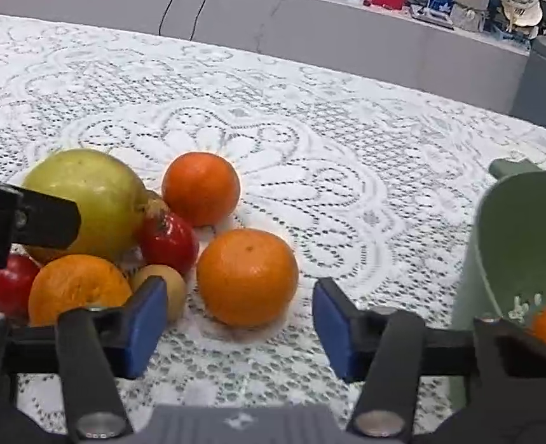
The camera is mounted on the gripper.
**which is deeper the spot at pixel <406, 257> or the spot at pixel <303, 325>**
The spot at pixel <406, 257>

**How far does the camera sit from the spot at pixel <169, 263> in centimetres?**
22.6 cm

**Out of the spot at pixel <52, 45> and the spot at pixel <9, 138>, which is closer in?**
The spot at pixel <9, 138>

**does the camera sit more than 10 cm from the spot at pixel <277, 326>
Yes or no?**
Yes

